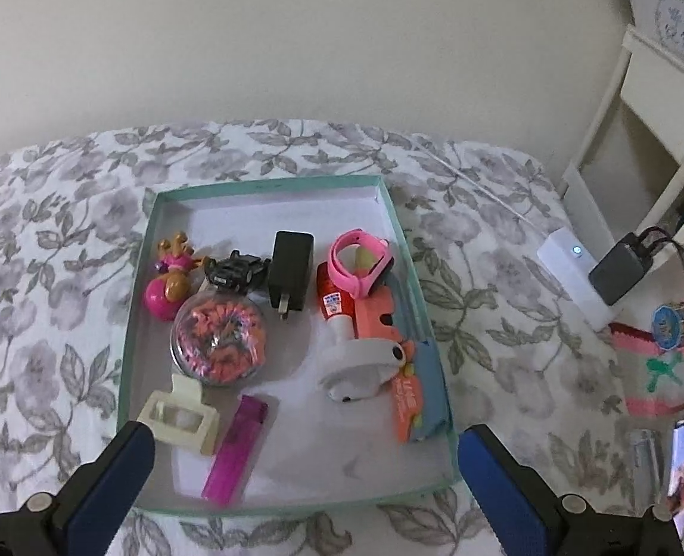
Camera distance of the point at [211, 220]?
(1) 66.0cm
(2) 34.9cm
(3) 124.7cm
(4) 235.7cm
(2)
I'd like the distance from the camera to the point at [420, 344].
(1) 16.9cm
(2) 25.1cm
(2)
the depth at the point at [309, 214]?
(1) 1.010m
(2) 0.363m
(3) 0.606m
(2)
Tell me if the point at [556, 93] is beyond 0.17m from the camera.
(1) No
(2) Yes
(2)
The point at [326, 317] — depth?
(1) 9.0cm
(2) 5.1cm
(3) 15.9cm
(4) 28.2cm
(4)
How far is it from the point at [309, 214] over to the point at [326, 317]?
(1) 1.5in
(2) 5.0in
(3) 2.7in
(2)
